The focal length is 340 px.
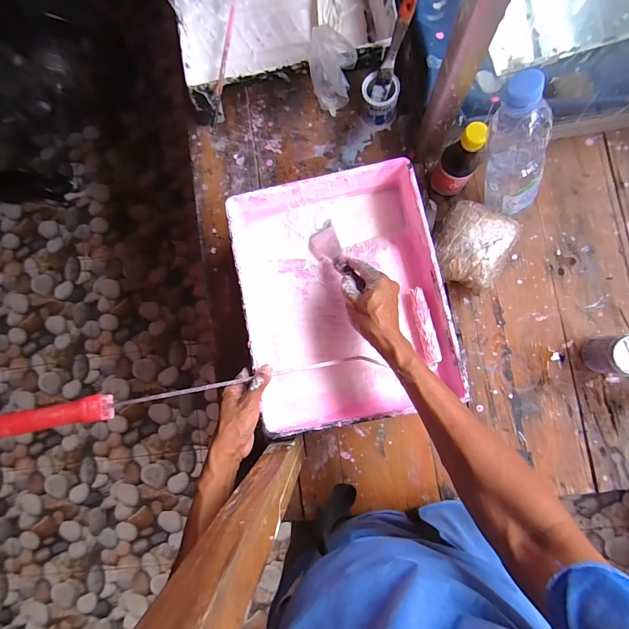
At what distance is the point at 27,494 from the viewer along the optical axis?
137.9 cm

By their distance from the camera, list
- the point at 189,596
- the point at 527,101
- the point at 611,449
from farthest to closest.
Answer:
the point at 611,449 → the point at 527,101 → the point at 189,596

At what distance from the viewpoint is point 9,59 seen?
1065 millimetres

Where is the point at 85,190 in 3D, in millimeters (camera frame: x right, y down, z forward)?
(-968, -523, 1445)

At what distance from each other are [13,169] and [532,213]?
1915mm

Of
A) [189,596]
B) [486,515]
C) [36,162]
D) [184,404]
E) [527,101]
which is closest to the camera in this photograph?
[189,596]

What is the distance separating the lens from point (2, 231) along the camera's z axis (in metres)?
1.493

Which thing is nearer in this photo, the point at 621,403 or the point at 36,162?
the point at 621,403

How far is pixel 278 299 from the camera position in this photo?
0.521m

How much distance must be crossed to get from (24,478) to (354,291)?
1.693 m

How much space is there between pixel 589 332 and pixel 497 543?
0.379 meters

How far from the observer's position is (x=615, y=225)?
528 mm

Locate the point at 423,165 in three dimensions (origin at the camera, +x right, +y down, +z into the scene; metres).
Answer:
(0.181, -0.248, 0.568)

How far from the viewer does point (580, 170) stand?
0.539 metres

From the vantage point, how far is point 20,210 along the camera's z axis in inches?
58.62

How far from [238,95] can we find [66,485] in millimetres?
1548

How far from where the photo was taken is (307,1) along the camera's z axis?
0.586 metres

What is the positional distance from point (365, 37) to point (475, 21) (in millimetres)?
348

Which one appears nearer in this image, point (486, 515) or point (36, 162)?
point (486, 515)

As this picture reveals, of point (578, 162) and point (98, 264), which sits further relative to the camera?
point (98, 264)

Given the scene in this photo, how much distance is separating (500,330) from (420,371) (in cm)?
24.0

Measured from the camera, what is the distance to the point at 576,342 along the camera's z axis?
523 millimetres

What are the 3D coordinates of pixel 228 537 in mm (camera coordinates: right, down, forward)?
(-62, 161, 247)
